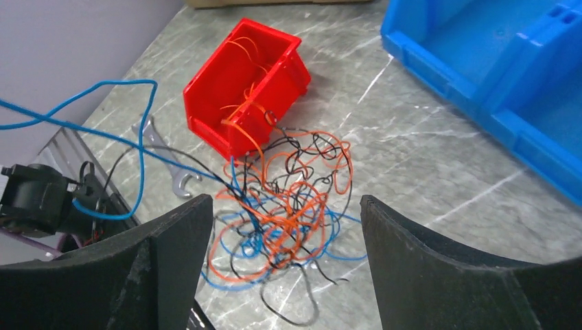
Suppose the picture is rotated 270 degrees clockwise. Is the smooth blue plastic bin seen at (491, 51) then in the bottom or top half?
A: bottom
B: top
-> B
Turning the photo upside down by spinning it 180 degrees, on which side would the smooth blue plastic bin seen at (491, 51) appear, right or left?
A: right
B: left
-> B
